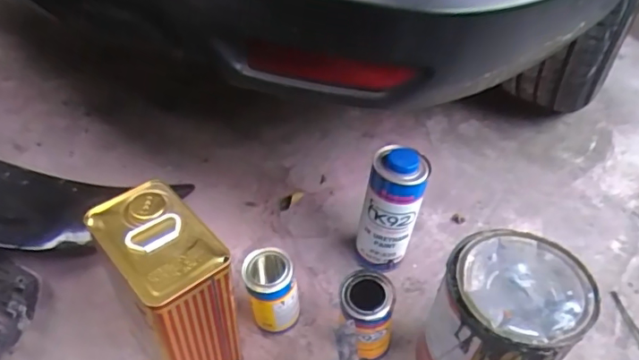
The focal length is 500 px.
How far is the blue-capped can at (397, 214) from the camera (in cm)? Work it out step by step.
Endpoints: (407, 147), (373, 268)
Real size ≈ 19.7 cm
Apparent size = √((407 − 373)² + (268 − 147)²) = 126 px
Depth = focal length × real size ÷ apparent size = 500 × 19.7 ÷ 126 = 78.2 cm
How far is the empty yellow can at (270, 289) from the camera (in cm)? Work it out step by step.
Endpoints: (260, 248), (285, 330)
Real size ≈ 12.5 cm
Apparent size = √((285 − 260)² + (330 − 248)²) = 86 px
Depth = focal length × real size ÷ apparent size = 500 × 12.5 ÷ 86 = 72.7 cm
